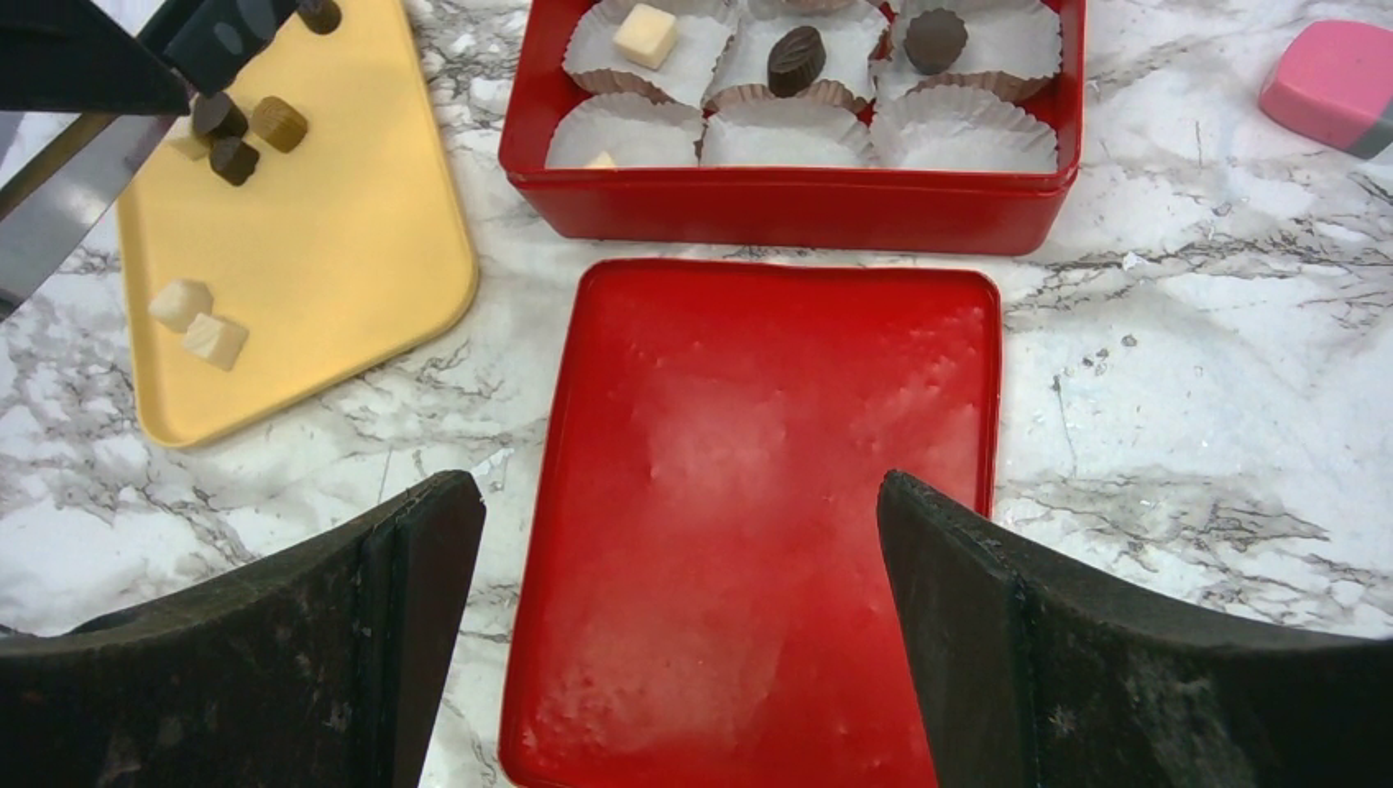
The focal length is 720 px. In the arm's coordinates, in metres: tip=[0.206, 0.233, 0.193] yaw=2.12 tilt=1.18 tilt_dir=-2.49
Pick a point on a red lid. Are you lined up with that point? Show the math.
Red lid: at (754, 526)
Going straight down, the gripper lands at: (792, 552)
Offset right in the image ≈ -0.017 m
Offset up in the image ≈ 0.012 m
Image right, in the arm's axes = (cos(yaw), sin(yaw)) = (cos(2.12), sin(2.12)) = (-0.522, 0.853)
Image up, in the arm's axes = (-sin(yaw), cos(yaw)) = (-0.853, -0.522)
Move = offset right × image right + offset up × image up = -0.017 × (-0.522, 0.853) + 0.012 × (-0.853, -0.522) = (-0.001, -0.021) m
Target = tip + move = (0.206, 0.233) + (-0.001, -0.021) = (0.205, 0.212) m
Distance to move = √((-0.001)² + (-0.021)²) = 0.021 m
Lined up (within 0.02 m)? 0.021 ≥ 0.02, so no
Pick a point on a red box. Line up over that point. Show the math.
Red box: at (789, 210)
Going straight down, the gripper lands at: (792, 552)
Offset right in the image ≈ 0.011 m
Offset up in the image ≈ 0.144 m
Image right, in the arm's axes = (cos(yaw), sin(yaw)) = (cos(2.12), sin(2.12)) = (-0.522, 0.853)
Image up, in the arm's axes = (-sin(yaw), cos(yaw)) = (-0.853, -0.522)
Move = offset right × image right + offset up × image up = 0.011 × (-0.522, 0.853) + 0.144 × (-0.853, -0.522) = (-0.129, -0.066) m
Target = tip + move = (0.206, 0.233) + (-0.129, -0.066) = (0.077, 0.167) m
Distance to move = √((-0.129)² + (-0.066)²) = 0.145 m
Lined up before moving (within 0.02 m)? 0.145 ≥ 0.02, so no
